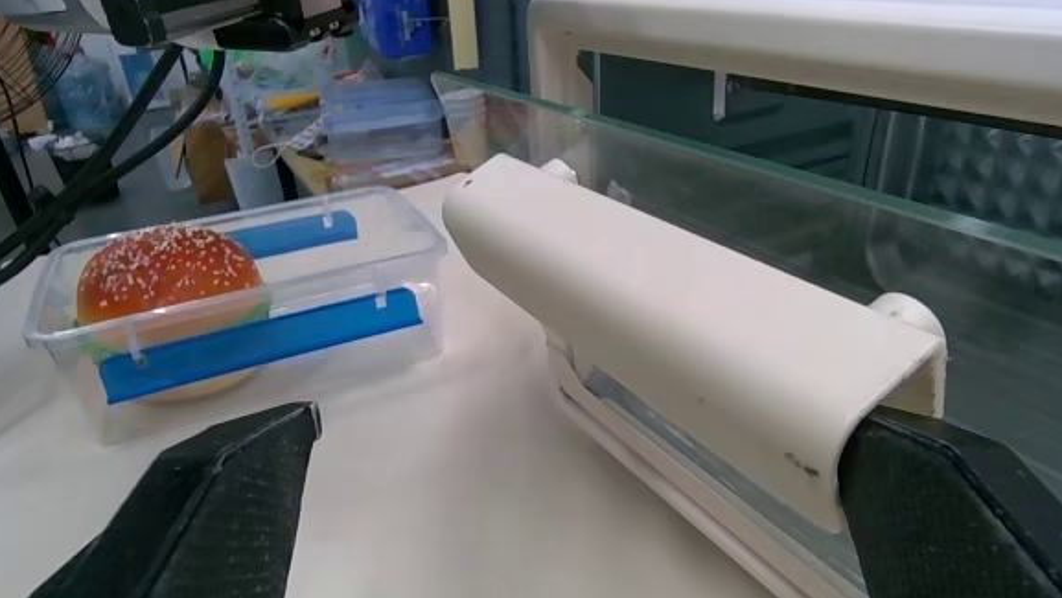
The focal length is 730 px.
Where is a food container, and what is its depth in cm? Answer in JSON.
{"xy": [341, 310], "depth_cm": 36.3}
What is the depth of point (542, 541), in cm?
27.6
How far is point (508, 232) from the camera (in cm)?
15.8
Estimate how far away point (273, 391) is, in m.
0.388
